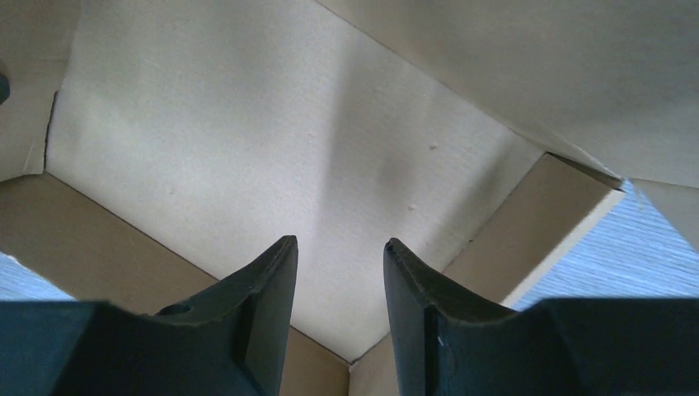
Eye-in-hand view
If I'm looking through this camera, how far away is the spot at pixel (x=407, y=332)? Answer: around 9.2 cm
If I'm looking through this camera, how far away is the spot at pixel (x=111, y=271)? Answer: around 21.3 cm
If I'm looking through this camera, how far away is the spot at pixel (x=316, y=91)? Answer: around 18.6 cm
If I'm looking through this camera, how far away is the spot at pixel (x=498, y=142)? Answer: around 17.9 cm
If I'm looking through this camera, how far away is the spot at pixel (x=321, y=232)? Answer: around 21.3 cm
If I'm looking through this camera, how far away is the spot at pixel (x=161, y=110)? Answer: around 20.6 cm
